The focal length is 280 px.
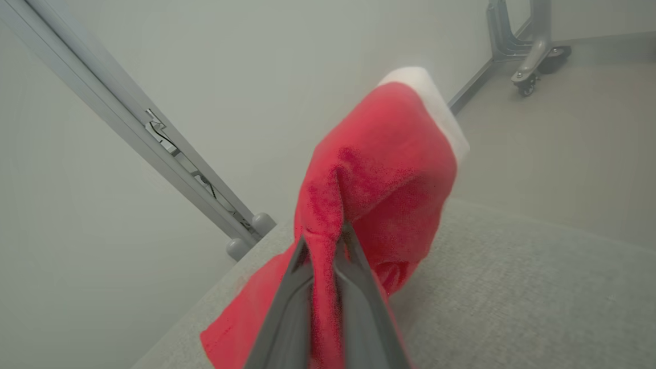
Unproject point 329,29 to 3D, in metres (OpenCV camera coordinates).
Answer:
(0.003, -0.310, 0.584)

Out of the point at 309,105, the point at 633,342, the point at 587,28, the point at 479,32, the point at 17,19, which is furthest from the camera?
the point at 479,32

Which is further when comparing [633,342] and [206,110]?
[206,110]

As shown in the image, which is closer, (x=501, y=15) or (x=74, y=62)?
(x=74, y=62)

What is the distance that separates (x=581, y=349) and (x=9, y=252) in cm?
60.6

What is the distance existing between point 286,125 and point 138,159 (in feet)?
0.88

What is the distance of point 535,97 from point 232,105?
2.503 feet

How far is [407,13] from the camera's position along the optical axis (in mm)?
699

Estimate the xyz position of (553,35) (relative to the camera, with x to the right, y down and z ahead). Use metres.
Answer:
(0.632, -0.420, 0.803)

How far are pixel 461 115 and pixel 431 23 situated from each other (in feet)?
0.86

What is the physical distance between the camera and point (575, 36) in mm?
770

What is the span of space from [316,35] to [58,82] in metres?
0.42

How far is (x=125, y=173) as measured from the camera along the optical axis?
0.43 m

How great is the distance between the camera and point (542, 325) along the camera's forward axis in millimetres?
118

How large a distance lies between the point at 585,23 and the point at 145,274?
1.18 m

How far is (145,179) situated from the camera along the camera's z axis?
0.45 metres

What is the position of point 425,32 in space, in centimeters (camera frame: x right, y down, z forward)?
(25.0, -39.1, 75.0)

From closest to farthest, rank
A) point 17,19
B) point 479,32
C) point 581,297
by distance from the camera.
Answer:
point 581,297
point 17,19
point 479,32

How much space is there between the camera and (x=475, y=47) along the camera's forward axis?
35.39 inches

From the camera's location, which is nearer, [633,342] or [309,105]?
[633,342]

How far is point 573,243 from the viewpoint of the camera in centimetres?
14.3

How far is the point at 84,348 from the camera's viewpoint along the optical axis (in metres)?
0.44

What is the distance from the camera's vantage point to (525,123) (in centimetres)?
69.7
